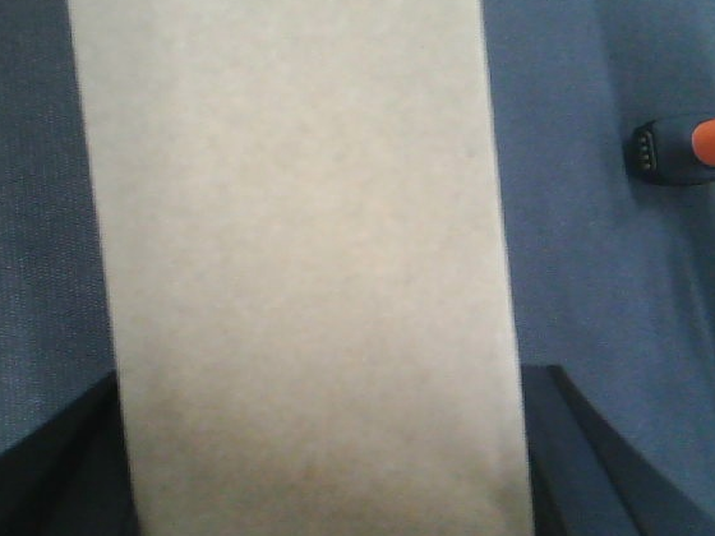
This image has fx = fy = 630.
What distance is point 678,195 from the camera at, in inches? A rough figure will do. 16 inches or so.
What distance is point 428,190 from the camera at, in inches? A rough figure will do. 3 inches or so.
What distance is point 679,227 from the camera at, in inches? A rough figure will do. 16 inches or so.
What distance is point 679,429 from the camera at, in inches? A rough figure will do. 15 inches or so.
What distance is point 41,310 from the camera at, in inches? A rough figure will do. 10 inches or so.
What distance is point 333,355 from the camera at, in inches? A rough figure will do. 3 inches or so.
